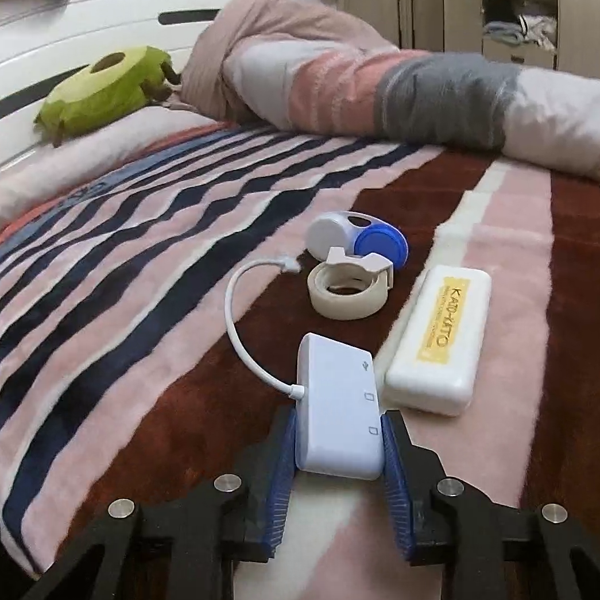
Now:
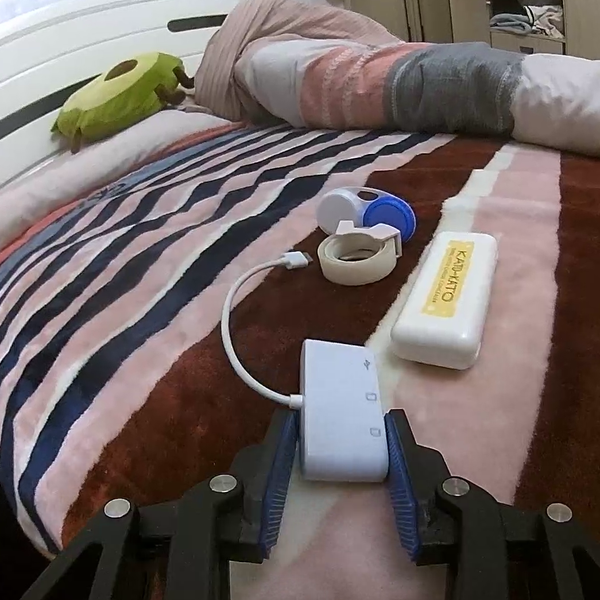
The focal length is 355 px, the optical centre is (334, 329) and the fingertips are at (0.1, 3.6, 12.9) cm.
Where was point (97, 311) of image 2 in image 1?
[77, 328]
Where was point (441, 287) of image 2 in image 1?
[436, 330]
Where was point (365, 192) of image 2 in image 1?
[357, 217]
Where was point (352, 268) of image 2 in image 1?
[343, 303]
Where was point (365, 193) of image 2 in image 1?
[357, 219]
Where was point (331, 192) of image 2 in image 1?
[321, 216]
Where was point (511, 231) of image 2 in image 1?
[504, 264]
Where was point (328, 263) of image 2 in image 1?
[317, 296]
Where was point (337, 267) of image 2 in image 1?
[328, 301]
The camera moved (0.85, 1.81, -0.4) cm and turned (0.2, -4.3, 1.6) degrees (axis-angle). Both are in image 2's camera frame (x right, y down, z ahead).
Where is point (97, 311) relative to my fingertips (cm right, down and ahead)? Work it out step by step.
In image 1: (77, 328)
Lens distortion: too large to triangulate
Depth ≈ 21.0 cm
Right of the camera ≈ -16.7 cm
Down from the camera ≈ -1.3 cm
Offset = (right, down, depth) − fingertips = (-16.7, -1.3, 21.0) − (0.1, 3.6, 12.9) = (-16.8, -4.9, 8.1) cm
Would the fingertips close on that exact spot? no
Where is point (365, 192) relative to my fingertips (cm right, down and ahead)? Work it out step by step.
In image 1: (357, 217)
Lens distortion: too large to triangulate
Depth ≈ 20.8 cm
Right of the camera ≈ 1.9 cm
Down from the camera ≈ -8.5 cm
Offset = (right, down, depth) − fingertips = (1.9, -8.5, 20.8) − (0.1, 3.6, 12.9) = (1.8, -12.1, 7.9) cm
Would the fingertips close on that exact spot? no
